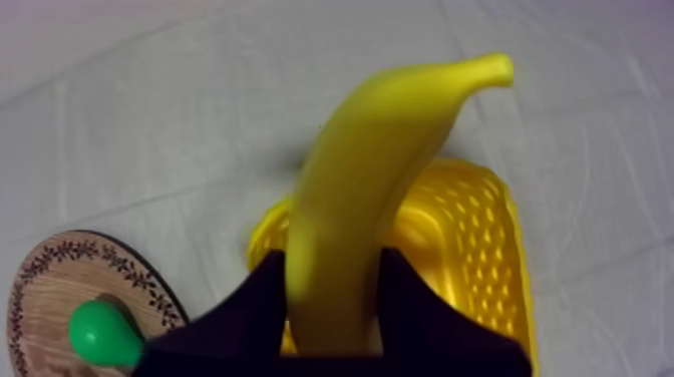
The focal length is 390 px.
So how far away from us is point (139, 255) in this picture? Report lengths in cm. Tell me briefly.
=> Roughly 35.2 cm.
Range to point (518, 311)? Report lengths in cm. Tell me briefly.
=> Somewhere near 24.9 cm.
Looking at this photo, would you say point (80, 143) is nearer to the camera than the basket located at (472, 251)? (yes/no)
=> no
How far does the camera sit from point (227, 215)? Report lengths in cm. Tell me briefly.
=> About 35.9 cm.
For the log: distance between point (227, 215) and point (122, 250)? Report lengths in cm. Tell me briefly.
=> It's about 11.9 cm.
is point (613, 83) further away than 81 cm from cam
(yes/no)
=> no
Compute the depth of point (122, 250) in camera coordinates. Report lengths in cm. Tell me briefly.
=> 34.4 cm from the camera.
Depth to point (59, 222), please. Report lengths in cm. Tell me briefly.
=> It's 36.5 cm away.
